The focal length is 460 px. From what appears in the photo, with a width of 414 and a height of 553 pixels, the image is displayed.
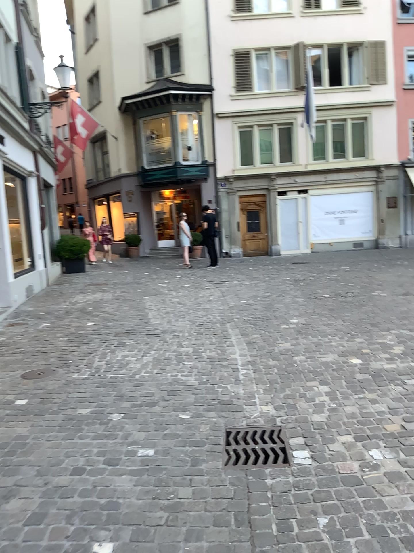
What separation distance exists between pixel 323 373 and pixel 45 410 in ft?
7.28

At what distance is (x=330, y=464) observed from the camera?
246 cm

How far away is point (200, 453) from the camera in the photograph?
2689mm

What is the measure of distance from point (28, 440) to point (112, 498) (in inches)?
36.6

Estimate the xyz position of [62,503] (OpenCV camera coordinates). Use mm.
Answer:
(-699, 1132, 2238)

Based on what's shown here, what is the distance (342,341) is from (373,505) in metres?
2.75

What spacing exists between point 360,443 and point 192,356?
7.27ft

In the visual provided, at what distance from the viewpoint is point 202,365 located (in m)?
4.34

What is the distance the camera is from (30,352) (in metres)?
4.88

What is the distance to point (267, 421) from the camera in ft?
10.1

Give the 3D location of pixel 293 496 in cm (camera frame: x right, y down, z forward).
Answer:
(42, 108, 220)

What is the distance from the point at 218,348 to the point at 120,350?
1028 millimetres

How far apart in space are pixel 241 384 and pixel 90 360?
63.3 inches

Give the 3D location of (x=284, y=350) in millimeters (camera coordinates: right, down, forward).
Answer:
(791, 800, 4633)

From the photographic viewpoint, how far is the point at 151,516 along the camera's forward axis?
2.11m

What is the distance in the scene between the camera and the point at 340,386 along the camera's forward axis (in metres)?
3.52

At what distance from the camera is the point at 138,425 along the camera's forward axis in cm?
308

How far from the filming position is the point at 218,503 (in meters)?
2.19
